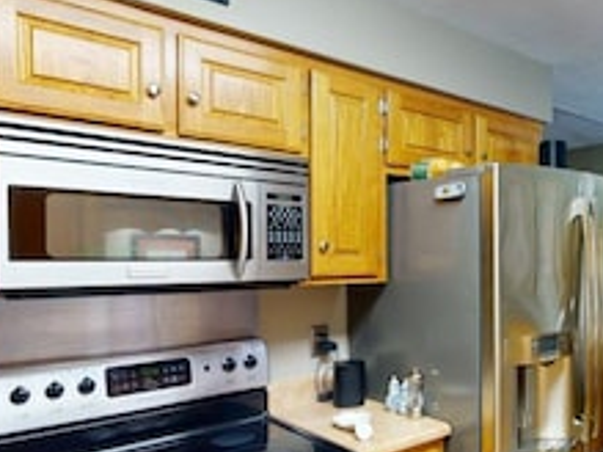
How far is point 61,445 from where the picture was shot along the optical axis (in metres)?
1.85

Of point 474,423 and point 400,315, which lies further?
point 400,315

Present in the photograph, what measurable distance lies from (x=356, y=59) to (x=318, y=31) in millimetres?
158

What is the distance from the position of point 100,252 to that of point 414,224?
3.05 feet

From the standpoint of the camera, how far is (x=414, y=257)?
203 centimetres

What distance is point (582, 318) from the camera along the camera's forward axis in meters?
1.88

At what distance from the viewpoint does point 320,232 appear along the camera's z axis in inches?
77.3

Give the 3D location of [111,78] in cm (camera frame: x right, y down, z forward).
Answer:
(-42, -37, 176)

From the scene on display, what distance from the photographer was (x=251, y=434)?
196cm

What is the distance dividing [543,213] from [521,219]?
11 centimetres

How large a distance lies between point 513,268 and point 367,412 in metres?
0.75

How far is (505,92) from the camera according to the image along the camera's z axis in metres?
2.49

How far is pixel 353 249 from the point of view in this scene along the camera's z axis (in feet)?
6.66

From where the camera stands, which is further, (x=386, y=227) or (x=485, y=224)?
(x=386, y=227)

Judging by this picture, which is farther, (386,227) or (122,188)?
(386,227)

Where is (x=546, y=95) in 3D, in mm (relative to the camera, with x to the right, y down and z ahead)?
(1175, -631, 2648)

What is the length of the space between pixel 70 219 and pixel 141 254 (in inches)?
6.8

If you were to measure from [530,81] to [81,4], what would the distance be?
1.75 meters

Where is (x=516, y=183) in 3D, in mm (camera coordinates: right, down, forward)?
(684, -138, 1766)

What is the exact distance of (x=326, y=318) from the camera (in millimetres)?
2373

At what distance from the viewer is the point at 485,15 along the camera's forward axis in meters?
2.19
